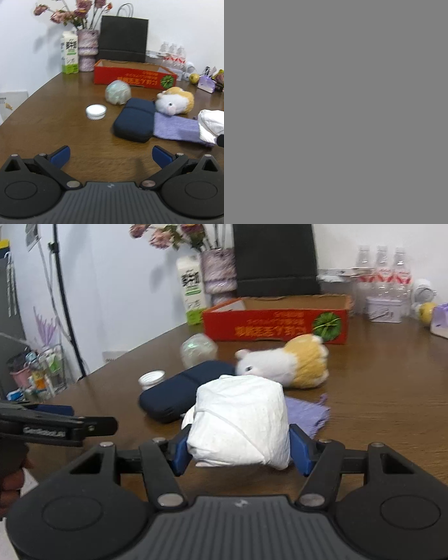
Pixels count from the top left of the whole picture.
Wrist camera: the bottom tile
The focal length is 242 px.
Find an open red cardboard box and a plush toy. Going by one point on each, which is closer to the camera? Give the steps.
Open red cardboard box: at (274, 327), depth: about 49.8 cm
Plush toy: at (290, 365), depth: about 28.4 cm
Compare the depths: 28.4 < 49.8
Answer: plush toy
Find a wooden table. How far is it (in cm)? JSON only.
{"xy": [403, 398], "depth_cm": 25.8}
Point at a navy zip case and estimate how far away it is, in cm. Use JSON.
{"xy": [180, 395], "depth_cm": 29.1}
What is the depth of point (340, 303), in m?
0.623
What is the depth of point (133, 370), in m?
0.465
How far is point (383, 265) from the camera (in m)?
0.621
